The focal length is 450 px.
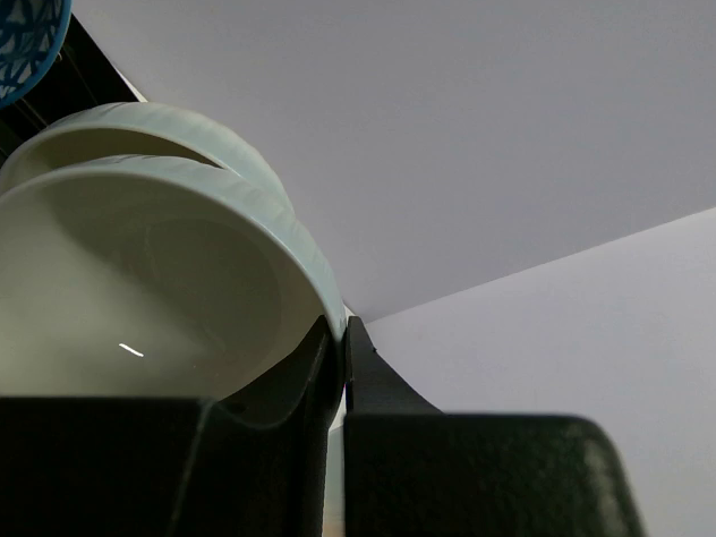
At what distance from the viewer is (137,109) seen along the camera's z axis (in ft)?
0.455

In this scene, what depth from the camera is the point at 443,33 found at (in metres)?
0.408

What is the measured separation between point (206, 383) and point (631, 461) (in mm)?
680

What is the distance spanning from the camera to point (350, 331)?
0.126 meters

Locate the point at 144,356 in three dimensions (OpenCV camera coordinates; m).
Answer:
(-0.085, 0.035, 0.174)

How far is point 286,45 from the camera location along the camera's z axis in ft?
1.293

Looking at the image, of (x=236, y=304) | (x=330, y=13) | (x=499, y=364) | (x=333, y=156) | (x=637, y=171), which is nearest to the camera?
(x=236, y=304)

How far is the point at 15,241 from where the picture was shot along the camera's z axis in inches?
5.18

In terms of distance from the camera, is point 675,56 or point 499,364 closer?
point 675,56

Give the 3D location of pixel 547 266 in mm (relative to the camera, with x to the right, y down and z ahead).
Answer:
(346, -3, 807)

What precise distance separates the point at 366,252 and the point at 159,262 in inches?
20.60

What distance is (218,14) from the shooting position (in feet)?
1.191

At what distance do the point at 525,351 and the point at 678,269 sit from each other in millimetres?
282

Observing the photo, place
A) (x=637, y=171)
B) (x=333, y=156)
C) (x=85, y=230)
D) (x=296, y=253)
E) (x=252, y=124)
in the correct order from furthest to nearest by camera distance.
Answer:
(x=637, y=171)
(x=333, y=156)
(x=252, y=124)
(x=85, y=230)
(x=296, y=253)

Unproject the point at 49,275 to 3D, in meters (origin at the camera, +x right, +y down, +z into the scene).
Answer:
(-0.103, 0.002, 0.146)

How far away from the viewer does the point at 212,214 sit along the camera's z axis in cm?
14.8

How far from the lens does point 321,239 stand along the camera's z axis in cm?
63.2

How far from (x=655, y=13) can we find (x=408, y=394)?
515mm

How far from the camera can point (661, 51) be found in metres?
0.460

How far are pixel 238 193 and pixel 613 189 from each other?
673 mm

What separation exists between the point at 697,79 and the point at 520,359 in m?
0.459

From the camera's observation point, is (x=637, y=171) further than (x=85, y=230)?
Yes

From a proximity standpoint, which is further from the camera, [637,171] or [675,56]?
[637,171]
